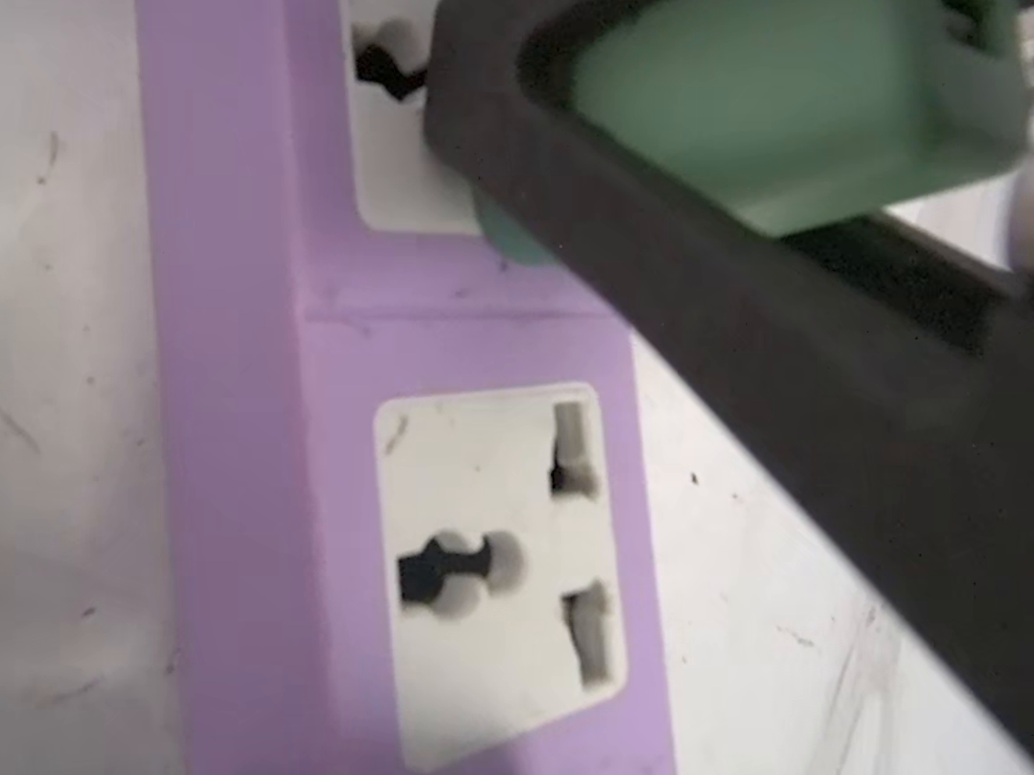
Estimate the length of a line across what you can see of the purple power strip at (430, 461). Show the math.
Actual size ≈ 5.6 cm
Endpoints: (168, 489), (638, 440)
Size in the image = √((638 - 168)² + (489 - 440)²) = 473 px
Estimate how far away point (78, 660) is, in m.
0.103
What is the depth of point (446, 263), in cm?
10.0
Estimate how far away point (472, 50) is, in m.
0.091
